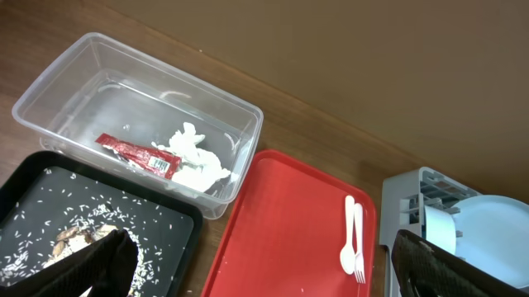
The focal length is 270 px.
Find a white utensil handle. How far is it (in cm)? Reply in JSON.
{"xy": [359, 210], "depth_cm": 57.2}
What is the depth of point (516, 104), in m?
0.53
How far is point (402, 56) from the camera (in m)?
0.51
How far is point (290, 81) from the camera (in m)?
0.62
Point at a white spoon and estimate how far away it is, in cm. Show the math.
Position in the image: (348, 251)
Endpoints: (347, 195), (347, 273)
Size in the image = 273 - 195 = 78 px
Physical size: about 15.4 cm
Depth = focal length * physical size / size in the image = 270 * 15.4 / 78 = 53.3 cm
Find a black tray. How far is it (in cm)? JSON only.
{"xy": [169, 229], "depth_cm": 43.9}
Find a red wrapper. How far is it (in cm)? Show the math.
Position in the image: (154, 160)
Endpoints: (99, 136), (176, 169)
Size in the image = sqrt((176 - 99)^2 + (169 - 136)^2) = 84 px
Physical size: about 13.6 cm
Depth = focal length * physical size / size in the image = 270 * 13.6 / 84 = 43.7 cm
